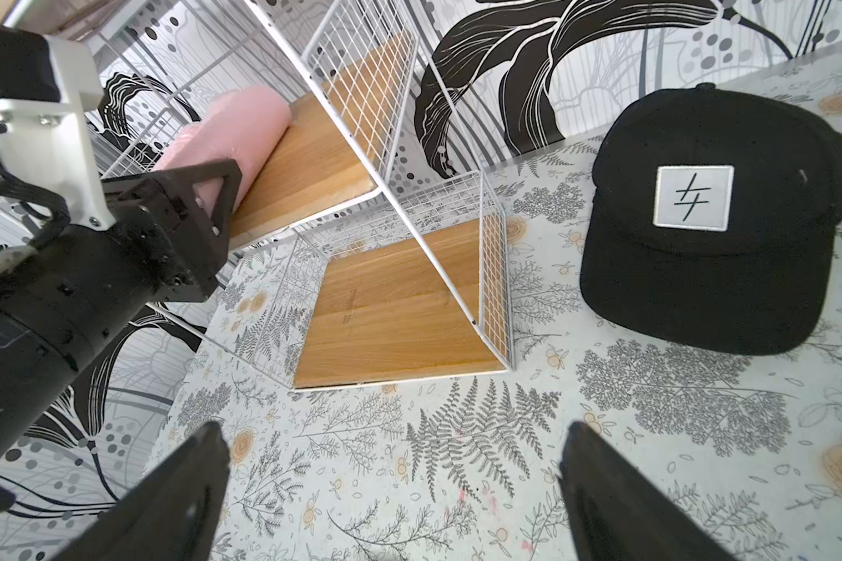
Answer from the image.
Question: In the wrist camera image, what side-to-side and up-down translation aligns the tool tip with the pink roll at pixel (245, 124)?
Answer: left by 0.130 m and up by 0.020 m

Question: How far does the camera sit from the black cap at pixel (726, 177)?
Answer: 0.294 m

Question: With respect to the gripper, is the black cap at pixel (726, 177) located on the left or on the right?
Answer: right

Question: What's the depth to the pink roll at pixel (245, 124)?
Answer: 0.321 m

